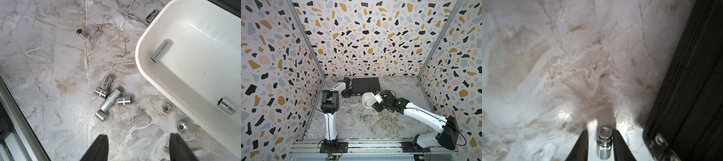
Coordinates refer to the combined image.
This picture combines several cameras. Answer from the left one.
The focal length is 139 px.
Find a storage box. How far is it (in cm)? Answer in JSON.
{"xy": [222, 67], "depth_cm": 26.6}
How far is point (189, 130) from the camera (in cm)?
25.1
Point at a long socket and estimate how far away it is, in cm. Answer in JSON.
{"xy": [161, 51], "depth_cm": 28.9}
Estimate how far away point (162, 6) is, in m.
0.32
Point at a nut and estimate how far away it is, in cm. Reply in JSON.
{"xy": [180, 127], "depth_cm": 24.5}
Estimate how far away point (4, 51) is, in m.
0.36
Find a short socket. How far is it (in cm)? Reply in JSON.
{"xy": [227, 106], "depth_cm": 23.6}
